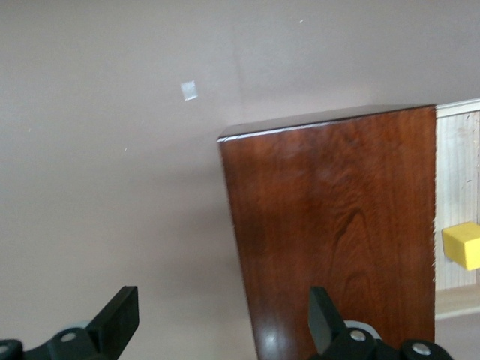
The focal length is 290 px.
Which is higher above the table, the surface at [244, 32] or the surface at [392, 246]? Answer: The surface at [392, 246]
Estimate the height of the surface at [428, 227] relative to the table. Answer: 0.210 metres
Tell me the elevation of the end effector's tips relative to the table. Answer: 0.408 metres
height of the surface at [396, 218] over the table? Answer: 0.210 metres
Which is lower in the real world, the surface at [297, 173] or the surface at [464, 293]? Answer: The surface at [464, 293]
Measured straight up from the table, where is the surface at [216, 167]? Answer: 0.000 metres
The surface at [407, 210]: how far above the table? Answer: 0.210 metres
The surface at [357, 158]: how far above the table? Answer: 0.210 metres
